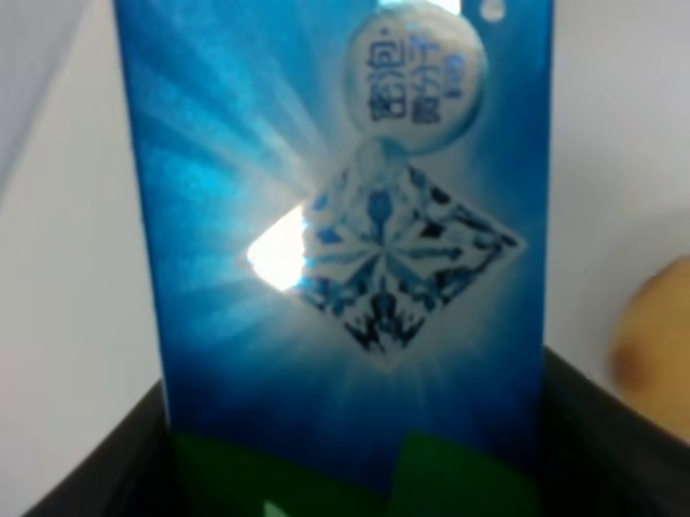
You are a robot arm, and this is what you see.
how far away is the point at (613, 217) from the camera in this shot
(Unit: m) about 0.28 meters
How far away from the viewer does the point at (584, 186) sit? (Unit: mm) about 293 millimeters
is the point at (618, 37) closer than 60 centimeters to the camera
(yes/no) yes
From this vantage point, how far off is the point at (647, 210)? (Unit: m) about 0.28 meters
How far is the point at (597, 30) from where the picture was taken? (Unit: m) about 0.30 meters
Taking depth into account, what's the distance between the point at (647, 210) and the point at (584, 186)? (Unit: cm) about 3 centimeters
